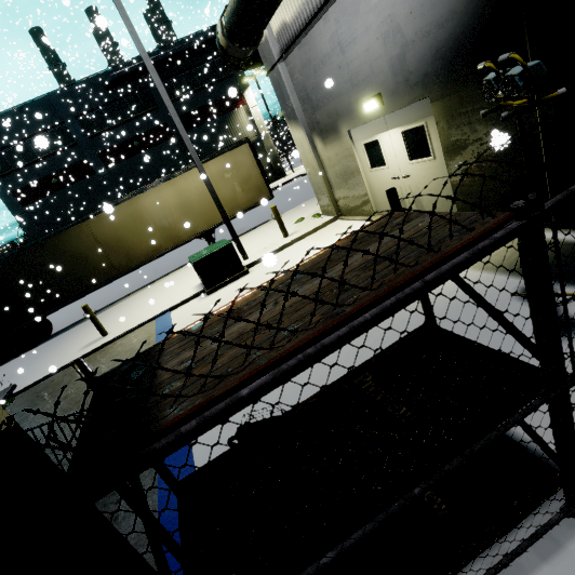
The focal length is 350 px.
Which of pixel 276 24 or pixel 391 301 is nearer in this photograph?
pixel 391 301

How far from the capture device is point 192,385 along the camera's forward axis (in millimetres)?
1610

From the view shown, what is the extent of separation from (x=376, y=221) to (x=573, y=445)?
187 cm

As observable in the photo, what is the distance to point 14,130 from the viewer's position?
28.6 metres

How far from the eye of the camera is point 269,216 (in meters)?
19.9

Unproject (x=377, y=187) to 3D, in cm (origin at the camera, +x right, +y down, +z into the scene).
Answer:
(245, -272, 972)

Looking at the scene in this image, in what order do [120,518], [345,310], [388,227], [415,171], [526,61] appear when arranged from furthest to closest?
[415,171]
[526,61]
[120,518]
[388,227]
[345,310]

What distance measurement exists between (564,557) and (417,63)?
7.33m

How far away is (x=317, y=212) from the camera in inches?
549

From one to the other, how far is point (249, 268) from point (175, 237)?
5.45m

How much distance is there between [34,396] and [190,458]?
7.30 meters

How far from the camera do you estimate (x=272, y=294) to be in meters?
2.24

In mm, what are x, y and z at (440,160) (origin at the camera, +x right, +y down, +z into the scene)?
(3137, -2601, 7396)

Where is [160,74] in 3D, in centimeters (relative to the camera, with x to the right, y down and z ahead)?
(-1172, -1951, 3178)

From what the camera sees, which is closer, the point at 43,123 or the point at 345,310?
the point at 345,310

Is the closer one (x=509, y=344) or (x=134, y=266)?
(x=509, y=344)

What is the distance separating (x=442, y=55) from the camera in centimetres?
614

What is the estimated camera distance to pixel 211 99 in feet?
111

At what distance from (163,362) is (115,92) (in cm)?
3693

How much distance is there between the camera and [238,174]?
15.5 metres

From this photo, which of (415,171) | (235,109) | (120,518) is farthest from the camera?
(235,109)

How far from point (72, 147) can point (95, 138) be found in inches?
82.8

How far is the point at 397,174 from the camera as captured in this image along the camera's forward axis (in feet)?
28.7
